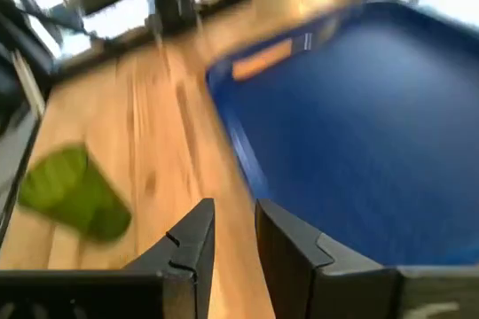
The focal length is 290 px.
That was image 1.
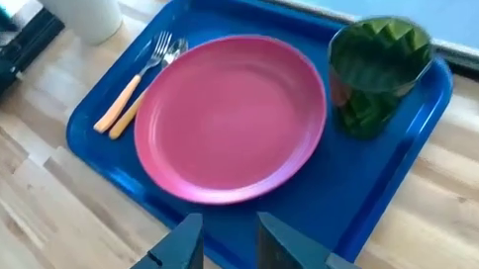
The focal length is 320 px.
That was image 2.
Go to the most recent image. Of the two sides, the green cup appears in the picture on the right.
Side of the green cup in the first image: left.
